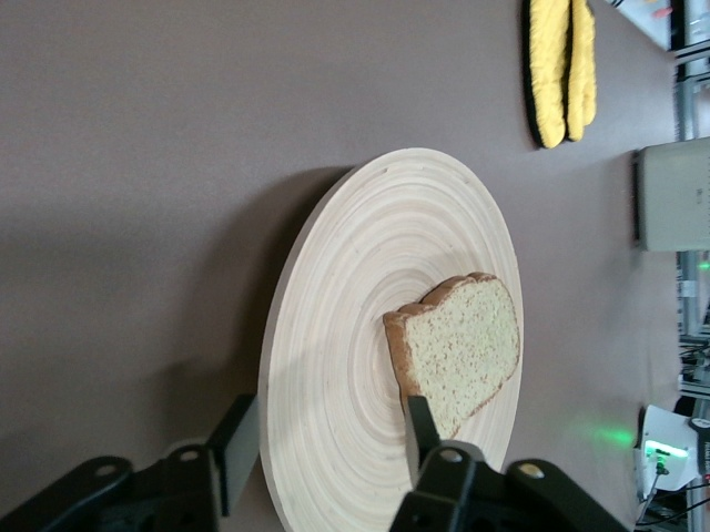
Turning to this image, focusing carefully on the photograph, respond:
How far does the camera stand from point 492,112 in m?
0.466

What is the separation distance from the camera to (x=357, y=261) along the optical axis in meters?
0.279

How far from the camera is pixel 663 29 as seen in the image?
1.293 m

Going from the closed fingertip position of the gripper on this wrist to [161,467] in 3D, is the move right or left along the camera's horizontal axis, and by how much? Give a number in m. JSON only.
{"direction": "left", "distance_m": 0.042}

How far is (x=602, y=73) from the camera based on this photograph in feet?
2.618

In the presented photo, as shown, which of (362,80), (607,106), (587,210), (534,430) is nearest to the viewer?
(362,80)

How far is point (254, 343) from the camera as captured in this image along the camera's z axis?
0.832 ft

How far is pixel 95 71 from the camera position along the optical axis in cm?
19.0

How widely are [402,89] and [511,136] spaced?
0.210 m

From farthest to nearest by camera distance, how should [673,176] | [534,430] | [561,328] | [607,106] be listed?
[673,176], [607,106], [561,328], [534,430]

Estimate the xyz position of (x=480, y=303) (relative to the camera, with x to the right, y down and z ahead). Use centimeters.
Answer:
(10.4, 2.8, 36.6)

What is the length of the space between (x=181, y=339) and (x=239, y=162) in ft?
0.336

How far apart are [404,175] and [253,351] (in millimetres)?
150

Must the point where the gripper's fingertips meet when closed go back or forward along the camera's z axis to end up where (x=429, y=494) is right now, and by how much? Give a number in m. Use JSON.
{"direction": "back", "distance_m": 0.071}

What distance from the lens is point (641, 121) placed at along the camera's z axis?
1061 mm

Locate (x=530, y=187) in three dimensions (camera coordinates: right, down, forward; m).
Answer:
(0.220, -0.106, 0.546)

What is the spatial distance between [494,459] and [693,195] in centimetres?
87.2

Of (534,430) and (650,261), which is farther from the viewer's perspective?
(650,261)

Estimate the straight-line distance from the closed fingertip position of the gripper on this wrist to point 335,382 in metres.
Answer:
0.109

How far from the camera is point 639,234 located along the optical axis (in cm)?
104.1

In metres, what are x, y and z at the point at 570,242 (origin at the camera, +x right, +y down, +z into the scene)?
(0.327, -0.044, 0.660)

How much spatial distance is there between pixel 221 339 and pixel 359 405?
111 millimetres

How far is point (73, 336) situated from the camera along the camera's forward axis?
18.5 cm

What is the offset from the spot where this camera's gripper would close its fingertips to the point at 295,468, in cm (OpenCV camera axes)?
(-2.3, 4.2, 6.2)

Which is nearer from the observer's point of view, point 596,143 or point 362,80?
point 362,80

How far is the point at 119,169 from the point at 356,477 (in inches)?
9.10
